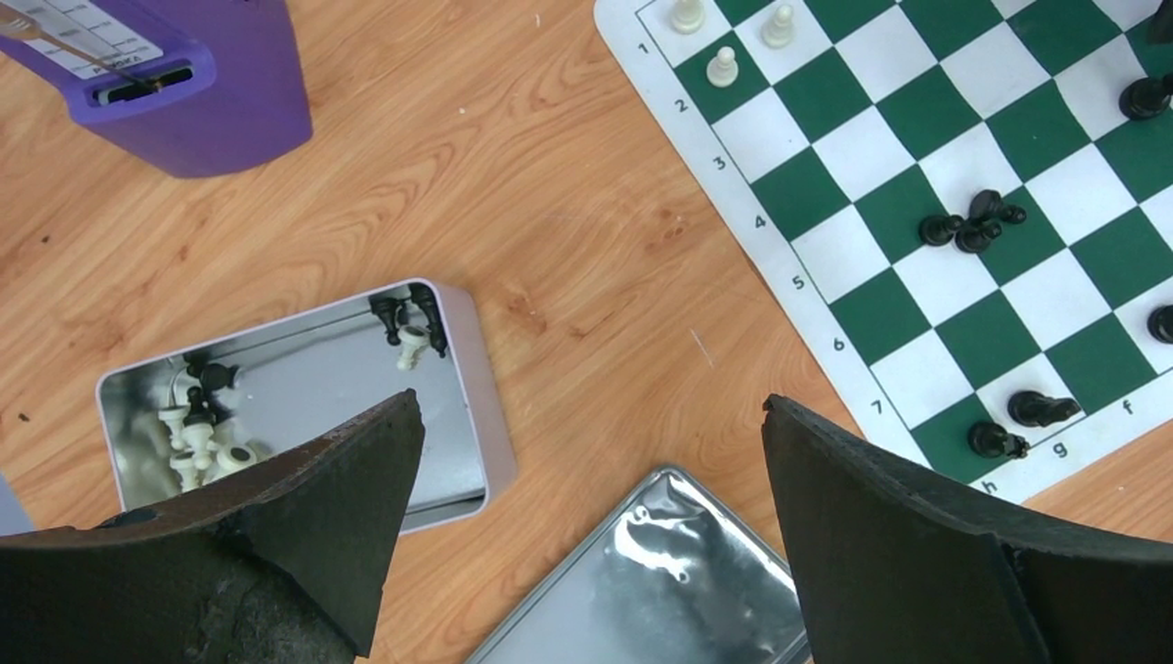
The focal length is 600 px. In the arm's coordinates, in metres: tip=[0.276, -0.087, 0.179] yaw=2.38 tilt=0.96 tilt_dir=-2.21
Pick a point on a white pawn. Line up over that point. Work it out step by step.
White pawn: at (722, 65)
Going straight down, the gripper lands at: (643, 389)
Gap right in the image ≈ 0.039 m
Gap up in the image ≈ 0.162 m
Image right, in the arm's axes = (cos(yaw), sin(yaw)) = (cos(2.38), sin(2.38)) = (-0.724, 0.690)
Image up, in the arm's axes = (-sin(yaw), cos(yaw)) = (-0.690, -0.724)
Move = gap right × image right + gap up × image up = 0.039 × (-0.724, 0.690) + 0.162 × (-0.690, -0.724) = (-0.140, -0.090) m
Goal = tip + move = (0.276, -0.087) + (-0.140, -0.090) = (0.136, -0.177) m
Distance to move = √((-0.140)² + (-0.090)²) = 0.166 m
Lined up before the move (within 0.02 m)? 0.166 ≥ 0.02, so no
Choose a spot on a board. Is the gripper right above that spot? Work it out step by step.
Board: at (926, 103)
Going straight down, the gripper lands at: (643, 389)
Gap right in the image ≈ 0.141 m
Gap up in the image ≈ 0.147 m
Image right, in the arm's axes = (cos(yaw), sin(yaw)) = (cos(2.38), sin(2.38)) = (-0.724, 0.690)
Image up, in the arm's axes = (-sin(yaw), cos(yaw)) = (-0.690, -0.724)
Move = gap right × image right + gap up × image up = 0.141 × (-0.724, 0.690) + 0.147 × (-0.690, -0.724) = (-0.204, -0.009) m
Goal = tip + move = (0.276, -0.087) + (-0.204, -0.009) = (0.072, -0.096) m
Distance to move = √((-0.204)² + (-0.009)²) = 0.204 m
Lined up (within 0.02 m)? 0.204 ≥ 0.02, so no
